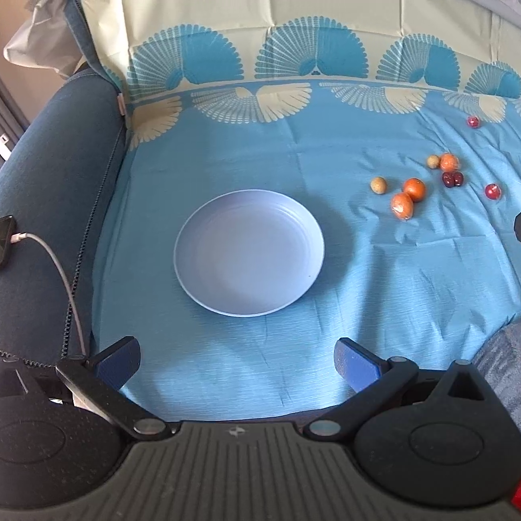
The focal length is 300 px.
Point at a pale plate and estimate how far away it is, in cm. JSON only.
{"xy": [250, 252], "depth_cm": 40.0}
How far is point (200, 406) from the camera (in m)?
0.32
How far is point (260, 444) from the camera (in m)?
0.06
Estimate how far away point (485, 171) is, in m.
0.41
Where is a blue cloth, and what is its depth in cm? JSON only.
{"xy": [388, 280], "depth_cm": 35.2}
